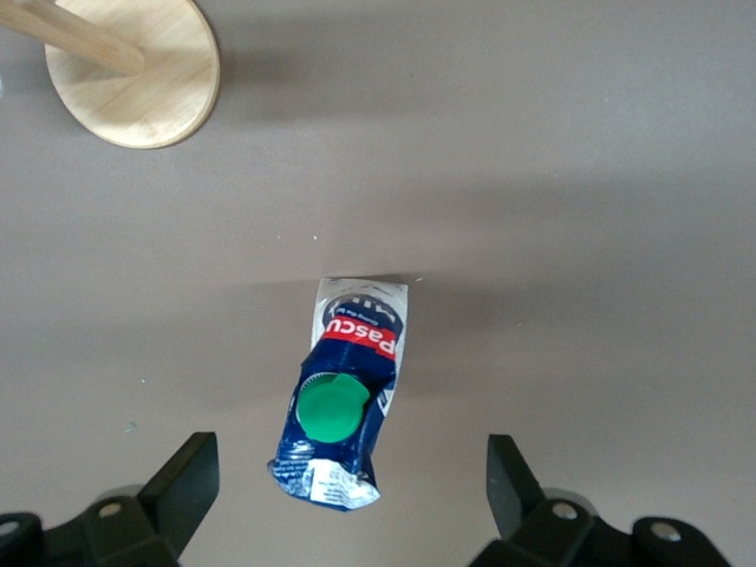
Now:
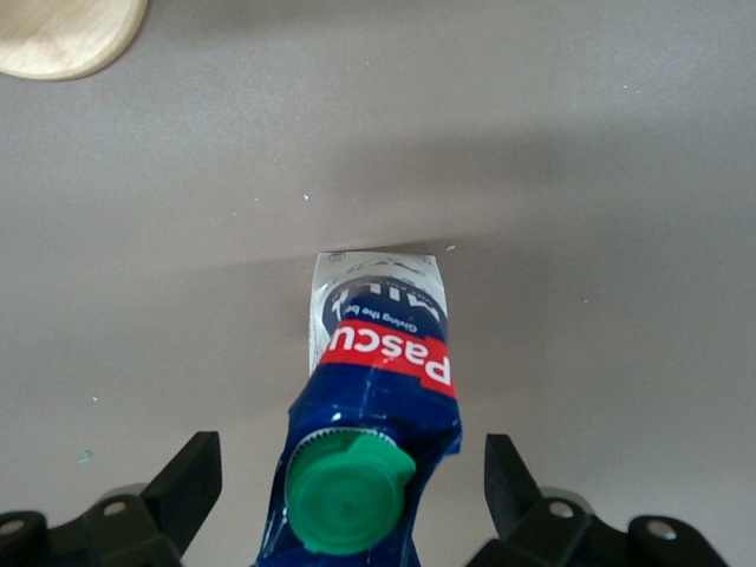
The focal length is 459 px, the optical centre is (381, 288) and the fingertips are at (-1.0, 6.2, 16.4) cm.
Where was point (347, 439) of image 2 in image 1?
[333, 377]
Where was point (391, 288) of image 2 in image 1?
[366, 301]
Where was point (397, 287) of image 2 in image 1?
[370, 301]
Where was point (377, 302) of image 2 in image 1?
[356, 308]
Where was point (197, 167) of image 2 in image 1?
[238, 212]
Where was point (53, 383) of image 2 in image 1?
[113, 367]
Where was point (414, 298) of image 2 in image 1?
[379, 307]
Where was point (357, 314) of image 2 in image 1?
[343, 313]
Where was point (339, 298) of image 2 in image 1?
[334, 305]
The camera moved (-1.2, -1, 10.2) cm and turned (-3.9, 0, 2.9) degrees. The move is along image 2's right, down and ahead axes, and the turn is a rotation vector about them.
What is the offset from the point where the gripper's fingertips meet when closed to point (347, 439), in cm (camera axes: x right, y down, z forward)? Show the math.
Match in image 1: (333, 377)
Lens distortion: small
With the camera's turn undone = (333, 377) rotated by (3.9, 0, -2.9) degrees = (337, 347)
Disparity in y = 347 - 439 = -92 px
Pixels from centre = 347 - 288 = 59 px
Depth = (focal length · move down - pixels from centre · move ahead) / disparity = (459 · (-1) - 59 · 10.2) / (-92) = (-459 - 601.8) / (-92) = -1060.8 / (-92) = 11.5 cm
Right of the camera = (x - centre x) · depth / focal length = (347 - 381) · 11.5 / 459 = -0.9 cm
Down from the camera = (y - centre y) · depth / focal length = (439 - 288) · 11.5 / 459 = 3.8 cm
From the fingertips = (right, down, depth) - fingertips = (-0.9, 3.8, 11.5) - (-1.0, 6.2, 16.4) = (0.1, -2.4, -4.9) cm
Between the fingers? no
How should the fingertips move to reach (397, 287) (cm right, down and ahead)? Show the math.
Match in image 1: (370, 301)
Lens distortion: small
With the camera's turn undone = (370, 301) rotated by (3.9, 0, -2.9) degrees = (370, 270)
Disparity in x = 370 - 397 = -27 px
Pixels from centre = 370 - 381 = -11 px
Depth = (focal length · move right - pixels from centre · move ahead) / disparity = (459 · (-1.2) - (-11) · 10.2) / (-27) = (-550.8 - (-112.2)) / (-27) = -438.6 / (-27) = 16.2 cm
Right of the camera = (x - centre x) · depth / focal length = (397 - 381) · 16.2 / 459 = 0.6 cm
Down from the camera = (y - centre y) · depth / focal length = (287 - 288) · 16.2 / 459 = 0.0 cm
From the fingertips = (right, down, depth) - fingertips = (0.6, 0.0, 16.2) - (-1.0, 6.2, 16.4) = (1.6, -6.2, -0.2) cm
Between the fingers? no
